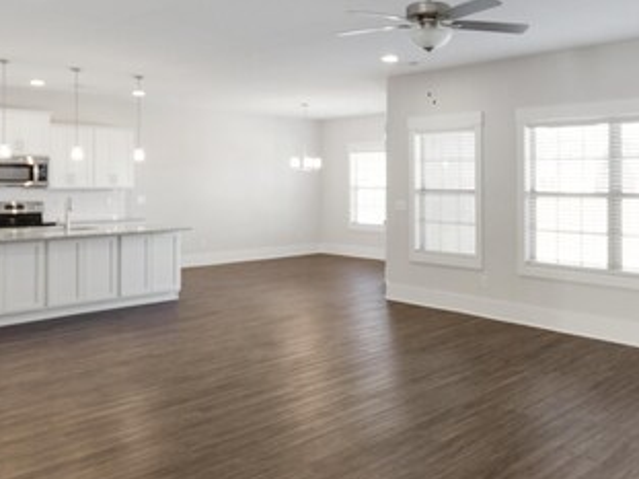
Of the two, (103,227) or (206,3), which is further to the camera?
(103,227)

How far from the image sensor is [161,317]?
7141mm

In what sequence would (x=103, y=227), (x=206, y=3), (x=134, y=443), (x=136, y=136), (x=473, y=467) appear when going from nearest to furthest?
(x=473, y=467)
(x=134, y=443)
(x=206, y=3)
(x=103, y=227)
(x=136, y=136)

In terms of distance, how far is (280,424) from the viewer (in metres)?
3.86

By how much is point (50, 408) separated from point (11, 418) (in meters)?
0.23

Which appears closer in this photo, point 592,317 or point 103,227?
point 592,317

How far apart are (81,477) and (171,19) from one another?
346 cm

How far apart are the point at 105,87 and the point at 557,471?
7.91 metres

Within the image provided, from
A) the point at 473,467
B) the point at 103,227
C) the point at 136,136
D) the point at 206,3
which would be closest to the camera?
the point at 473,467

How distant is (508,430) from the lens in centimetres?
355

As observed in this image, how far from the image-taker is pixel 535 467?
3080mm

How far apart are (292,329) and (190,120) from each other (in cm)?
589

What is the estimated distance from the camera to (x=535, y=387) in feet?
14.0

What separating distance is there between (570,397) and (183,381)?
2859 mm

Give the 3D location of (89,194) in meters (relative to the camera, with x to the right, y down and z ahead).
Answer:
(-3.46, -0.73, 9.84)

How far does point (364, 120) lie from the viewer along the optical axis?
11576 mm

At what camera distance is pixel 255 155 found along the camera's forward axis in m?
11.8

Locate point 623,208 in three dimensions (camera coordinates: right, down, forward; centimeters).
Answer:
(292, -29, 533)

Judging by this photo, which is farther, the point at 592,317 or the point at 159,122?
the point at 159,122

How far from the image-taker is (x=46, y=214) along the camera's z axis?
9451 millimetres

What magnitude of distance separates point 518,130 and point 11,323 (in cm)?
581

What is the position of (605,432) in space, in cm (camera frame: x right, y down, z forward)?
(172, 116, 343)

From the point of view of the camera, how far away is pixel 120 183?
9852 millimetres
